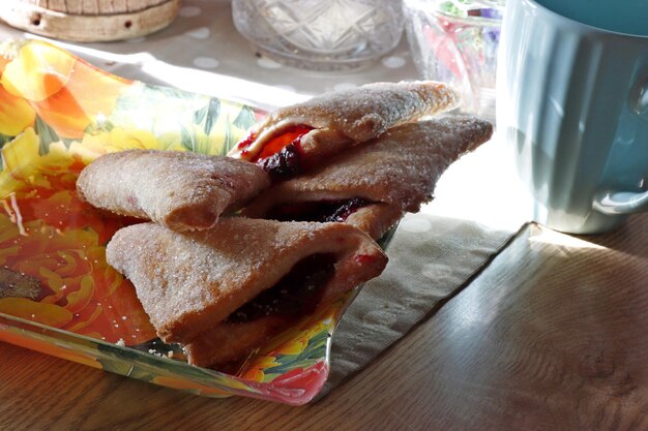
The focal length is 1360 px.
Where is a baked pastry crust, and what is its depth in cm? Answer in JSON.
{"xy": [230, 267], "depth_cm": 55.1}
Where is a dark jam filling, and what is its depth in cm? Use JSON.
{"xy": [291, 291], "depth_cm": 56.0}
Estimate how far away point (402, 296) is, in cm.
61.0
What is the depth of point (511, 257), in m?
0.647
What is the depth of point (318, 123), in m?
0.625
